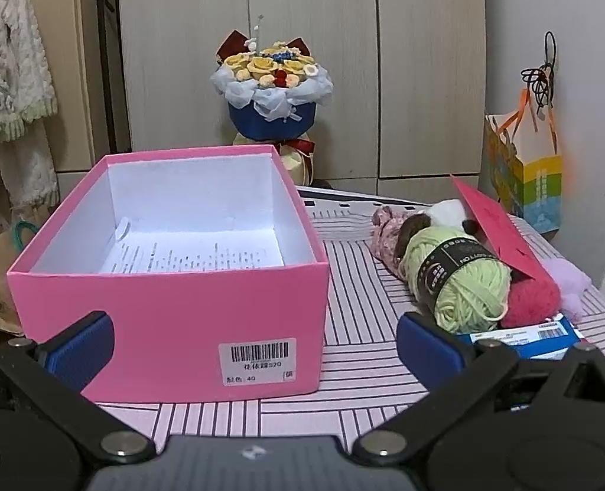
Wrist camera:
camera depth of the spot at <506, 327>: 36.2 cm
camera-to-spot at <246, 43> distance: 93.5 cm
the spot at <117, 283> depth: 24.1 cm
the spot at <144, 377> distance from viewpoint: 27.7 cm
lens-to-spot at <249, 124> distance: 93.0 cm
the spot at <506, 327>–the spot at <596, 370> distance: 31.1 cm
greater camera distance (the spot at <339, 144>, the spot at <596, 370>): the spot at <339, 144>
